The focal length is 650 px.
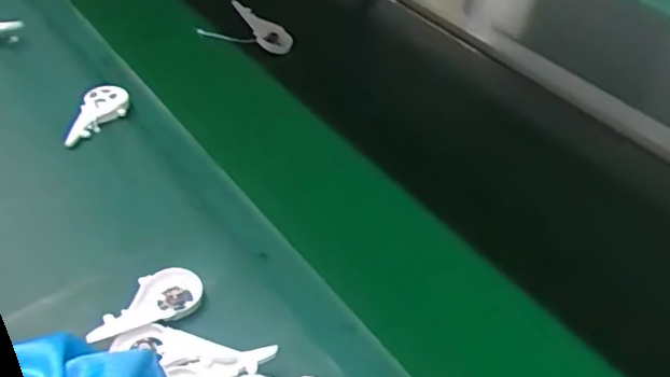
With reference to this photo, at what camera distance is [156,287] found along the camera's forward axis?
0.523 meters

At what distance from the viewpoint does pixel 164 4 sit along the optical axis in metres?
1.044

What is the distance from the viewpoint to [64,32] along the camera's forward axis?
88.8 centimetres

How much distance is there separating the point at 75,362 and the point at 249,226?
0.301m

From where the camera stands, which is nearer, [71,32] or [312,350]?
[312,350]

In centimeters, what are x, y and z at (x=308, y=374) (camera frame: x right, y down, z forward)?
(-1.9, 13.4, 46.5)

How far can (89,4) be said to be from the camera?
106.6 cm

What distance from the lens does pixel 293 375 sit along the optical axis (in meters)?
0.467

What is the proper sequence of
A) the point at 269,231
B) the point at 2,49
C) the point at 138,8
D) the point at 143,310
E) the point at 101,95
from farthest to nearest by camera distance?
1. the point at 138,8
2. the point at 2,49
3. the point at 101,95
4. the point at 269,231
5. the point at 143,310

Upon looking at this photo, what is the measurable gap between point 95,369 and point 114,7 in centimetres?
87.7

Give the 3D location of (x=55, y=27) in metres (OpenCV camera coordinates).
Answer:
(-0.384, -0.221, 0.889)

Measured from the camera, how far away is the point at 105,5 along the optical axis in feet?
3.484

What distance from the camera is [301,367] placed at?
466mm

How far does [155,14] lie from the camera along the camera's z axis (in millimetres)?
1045

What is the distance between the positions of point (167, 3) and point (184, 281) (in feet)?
2.138

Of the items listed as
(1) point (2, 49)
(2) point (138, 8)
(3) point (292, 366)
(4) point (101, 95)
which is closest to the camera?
(3) point (292, 366)

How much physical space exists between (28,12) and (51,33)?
54mm

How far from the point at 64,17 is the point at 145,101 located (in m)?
0.269

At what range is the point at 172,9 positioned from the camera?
1029 mm

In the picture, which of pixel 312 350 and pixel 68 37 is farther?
pixel 68 37

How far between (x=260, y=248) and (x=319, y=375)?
0.153 metres

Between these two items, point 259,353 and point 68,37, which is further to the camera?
point 68,37

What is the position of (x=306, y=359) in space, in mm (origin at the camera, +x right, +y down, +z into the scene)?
(-21, 123, 468)
